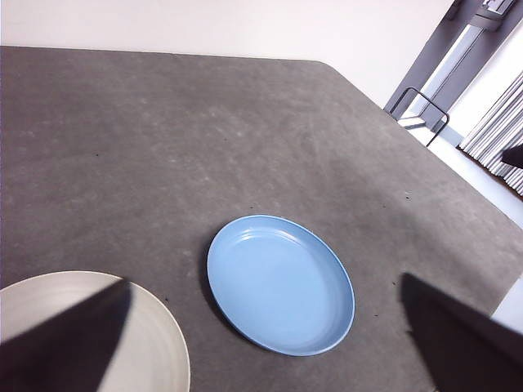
**In the image seen by the wrist camera, must the arm shift upward or downward to aim at the white plate at pixel (149,363)?
A: up B: down**
B

**If the gripper moves 40 cm in the direction it points, is it still short of the white plate at pixel (149,363), or not?
A: Yes B: No**
B

**The blue plate at pixel (280,285) is on the left or the right of the end effector?
A: right B: left**
A

